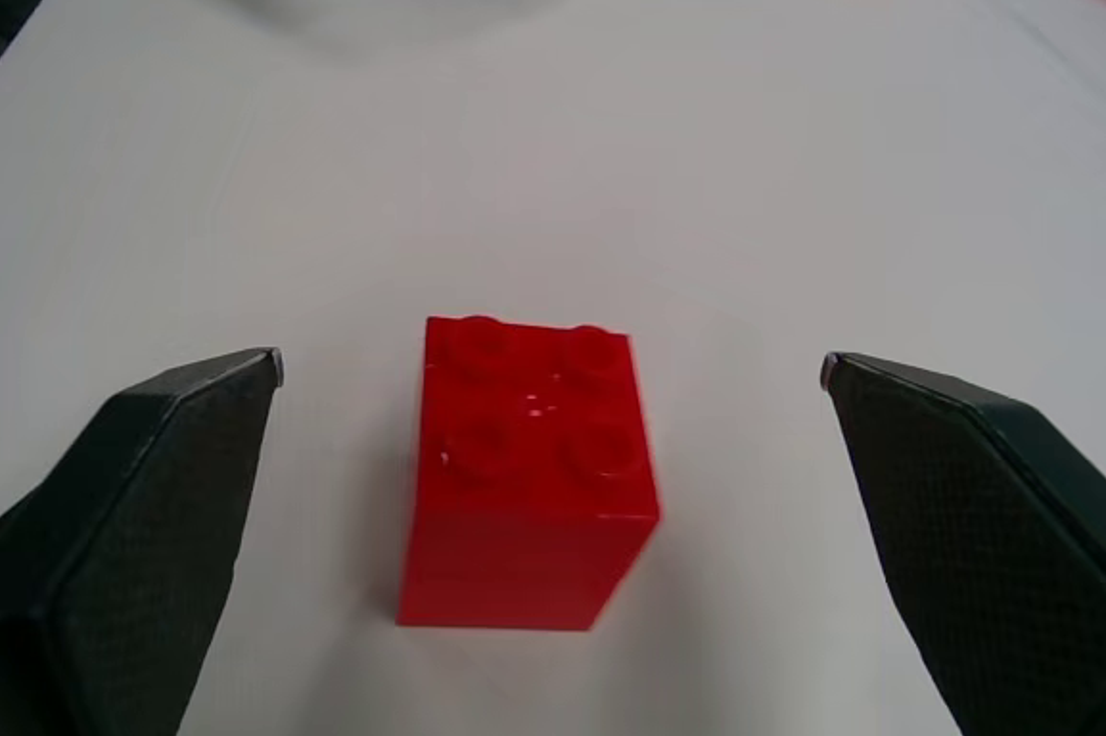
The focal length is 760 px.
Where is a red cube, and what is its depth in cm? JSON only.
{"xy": [537, 497], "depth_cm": 9.7}
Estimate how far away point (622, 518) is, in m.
0.10
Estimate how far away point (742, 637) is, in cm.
12.3
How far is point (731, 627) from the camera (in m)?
0.12
